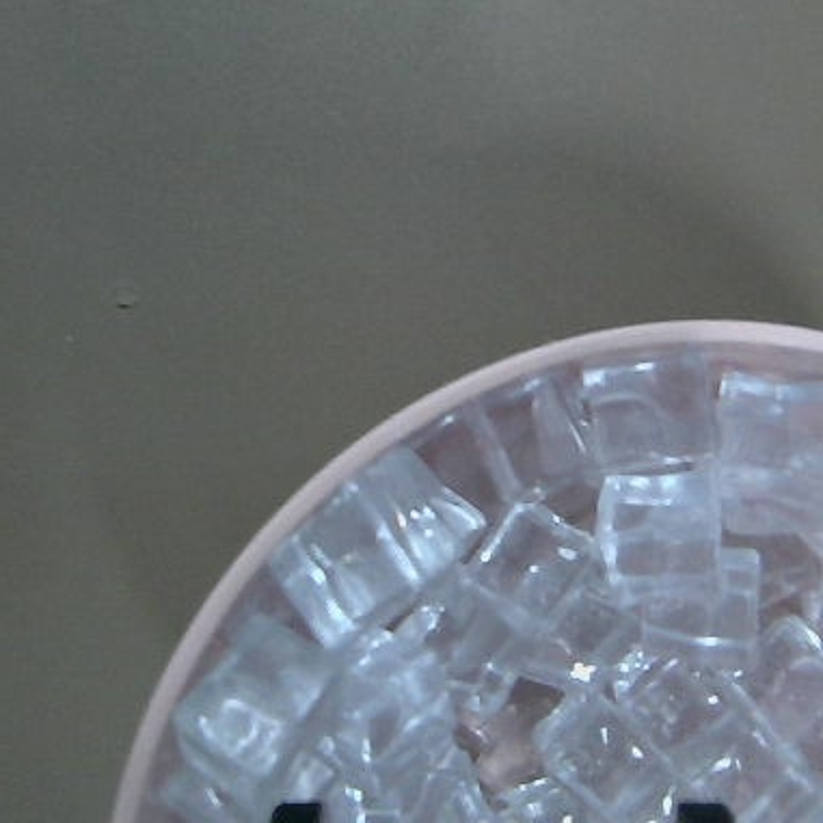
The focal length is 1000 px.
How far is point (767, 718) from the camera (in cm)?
20.9
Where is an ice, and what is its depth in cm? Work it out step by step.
Location: (783, 428)
Endpoints: (784, 379), (784, 530)
Size in the image = 530 − 379 = 151 px
Actual size ≈ 3.2 cm
Distance from the camera = focal length × actual size ÷ size in the image = 1000 × 3.2 ÷ 151 = 21.2 cm
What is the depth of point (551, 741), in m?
0.207
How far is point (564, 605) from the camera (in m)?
0.204
